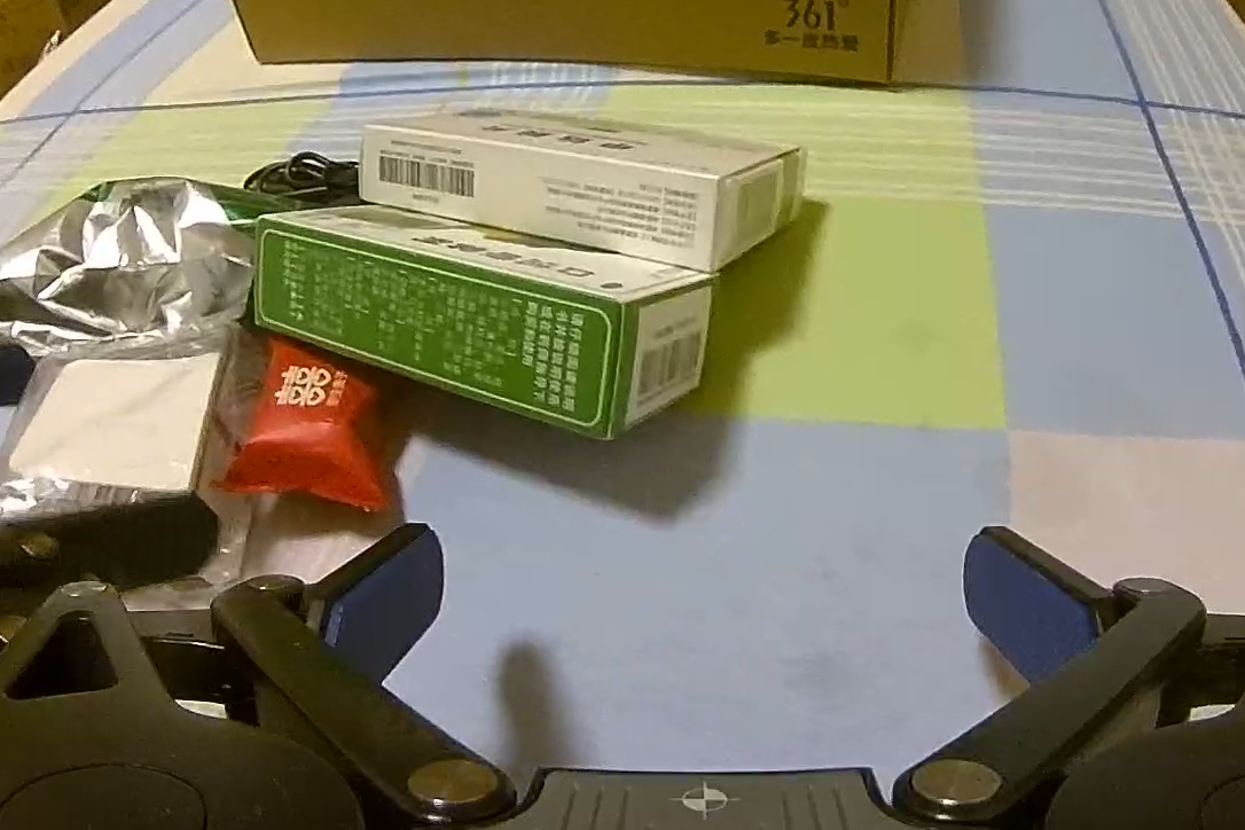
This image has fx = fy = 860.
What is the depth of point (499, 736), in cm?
16.0
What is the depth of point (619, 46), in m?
0.348
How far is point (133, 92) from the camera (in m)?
0.418
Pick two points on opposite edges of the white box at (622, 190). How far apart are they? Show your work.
Real size ≈ 13.4 cm
Edge pixels: (361, 154), (794, 215)
Size in the image = √((794 − 361)² + (215 − 154)²) = 437 px
